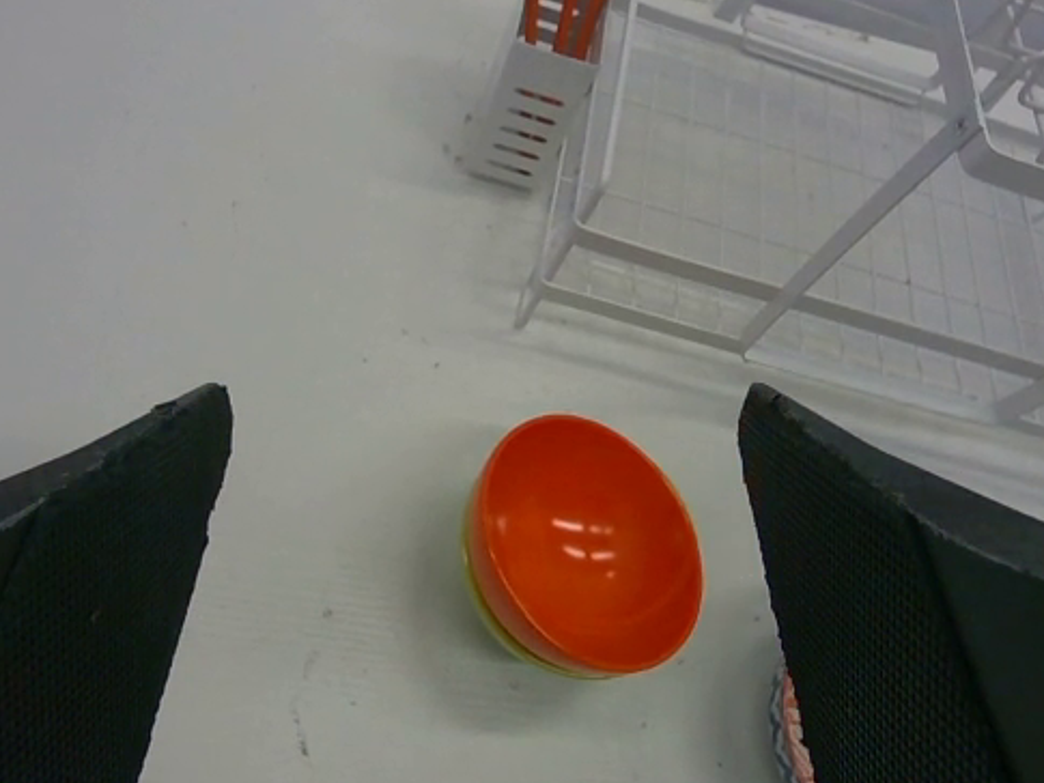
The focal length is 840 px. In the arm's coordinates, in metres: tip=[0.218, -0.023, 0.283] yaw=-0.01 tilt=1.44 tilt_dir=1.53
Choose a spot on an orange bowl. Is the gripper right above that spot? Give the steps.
Orange bowl: pixel (582, 547)
Where the gripper would land: (342, 697)
Error right in the image ≈ 0.098 m
Error up in the image ≈ 0.061 m
Image right, in the arm's axes = (cos(yaw), sin(yaw)) = (cos(-0.01), sin(-0.01)) = (1.000, -0.010)
Image up, in the arm's axes = (-sin(yaw), cos(yaw)) = (0.010, 1.000)
Move = error right × image right + error up × image up = 0.098 × (1.000, -0.010) + 0.061 × (0.010, 1.000) = (0.099, 0.060) m
New position = tip + move = (0.218, -0.023) + (0.099, 0.060) = (0.317, 0.037) m
Distance to move = √(0.099² + 0.060²) = 0.116 m
Lined up (within 0.02 m)? 0.116 ≥ 0.02, so no
